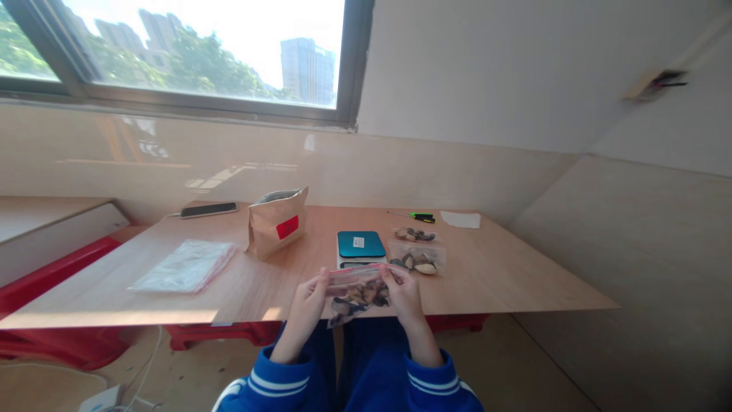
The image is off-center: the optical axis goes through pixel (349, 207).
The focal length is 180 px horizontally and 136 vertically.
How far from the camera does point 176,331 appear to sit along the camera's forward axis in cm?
64.5

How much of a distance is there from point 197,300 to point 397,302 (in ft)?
1.264

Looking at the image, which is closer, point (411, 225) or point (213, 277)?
point (213, 277)

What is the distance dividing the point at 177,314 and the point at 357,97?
79.5cm

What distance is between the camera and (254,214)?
0.373m

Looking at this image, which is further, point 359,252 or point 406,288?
point 359,252

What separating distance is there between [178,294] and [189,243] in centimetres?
17.3

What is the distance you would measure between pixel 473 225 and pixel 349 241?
527mm

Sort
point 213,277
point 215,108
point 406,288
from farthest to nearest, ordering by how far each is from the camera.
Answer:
point 215,108 → point 213,277 → point 406,288

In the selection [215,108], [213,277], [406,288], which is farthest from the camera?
[215,108]

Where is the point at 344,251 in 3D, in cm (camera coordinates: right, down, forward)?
(-1.3, 16.0, 49.5)

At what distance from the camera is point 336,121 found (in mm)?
574

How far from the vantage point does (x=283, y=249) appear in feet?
1.680

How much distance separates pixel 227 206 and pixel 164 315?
1.473 ft

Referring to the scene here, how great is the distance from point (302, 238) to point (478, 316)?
3.584 ft

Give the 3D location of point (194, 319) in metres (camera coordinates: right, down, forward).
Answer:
(-0.279, 0.269, 0.329)

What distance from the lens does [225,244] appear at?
499 mm

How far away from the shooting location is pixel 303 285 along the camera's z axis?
0.906 feet

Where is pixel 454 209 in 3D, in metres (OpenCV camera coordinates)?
(0.450, 0.013, 0.784)

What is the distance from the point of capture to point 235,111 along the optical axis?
540 millimetres

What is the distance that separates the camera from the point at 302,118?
22.03 inches

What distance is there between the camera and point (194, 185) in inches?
86.25
